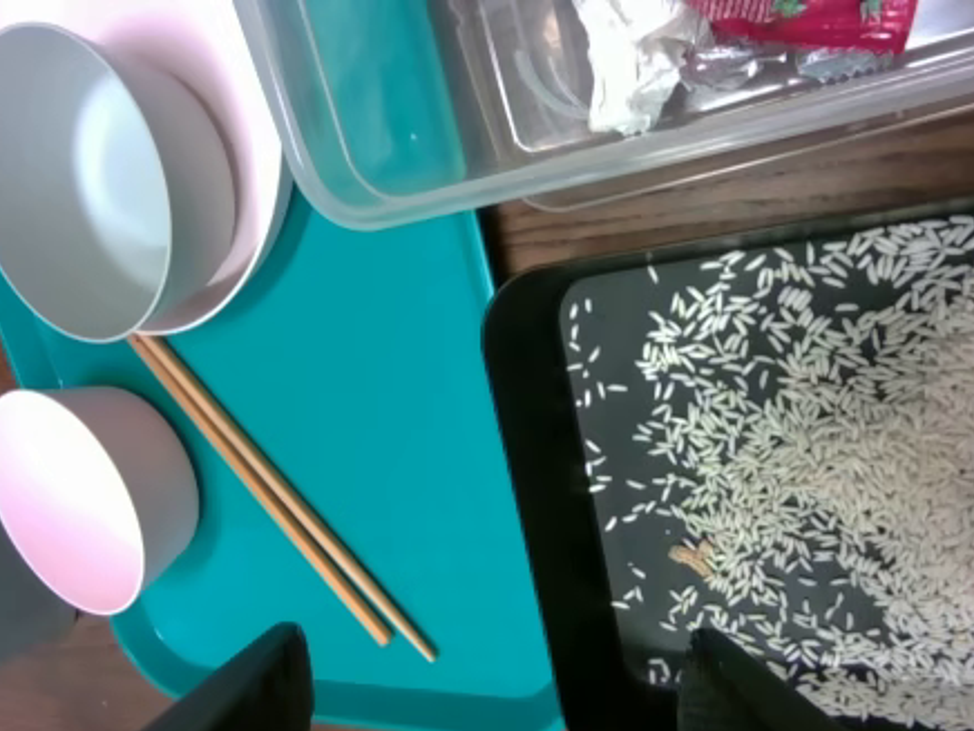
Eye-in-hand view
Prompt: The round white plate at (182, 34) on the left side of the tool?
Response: yes

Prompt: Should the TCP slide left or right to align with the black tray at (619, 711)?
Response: Should be right.

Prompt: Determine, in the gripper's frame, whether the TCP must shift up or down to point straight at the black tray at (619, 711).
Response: For pointing at the black tray at (619, 711), the required vertical shift in the gripper frame is down.

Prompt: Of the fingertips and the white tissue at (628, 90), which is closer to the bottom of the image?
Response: The fingertips are nearer the bottom of the image than the white tissue at (628, 90).

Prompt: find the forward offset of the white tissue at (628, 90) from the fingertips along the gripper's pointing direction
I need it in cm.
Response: The white tissue at (628, 90) is 14.8 cm ahead.

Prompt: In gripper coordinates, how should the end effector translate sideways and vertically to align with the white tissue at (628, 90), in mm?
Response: The sideways and vertical offset from the gripper's axis to the white tissue at (628, 90) is 37 mm to the right and 66 mm up.

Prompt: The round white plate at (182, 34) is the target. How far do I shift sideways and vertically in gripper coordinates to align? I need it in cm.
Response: Shift 12.7 cm to the left and 8.5 cm up.

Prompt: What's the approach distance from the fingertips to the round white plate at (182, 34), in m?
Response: 0.252 m.

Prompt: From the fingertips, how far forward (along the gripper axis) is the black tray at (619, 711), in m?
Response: 0.135 m ahead.

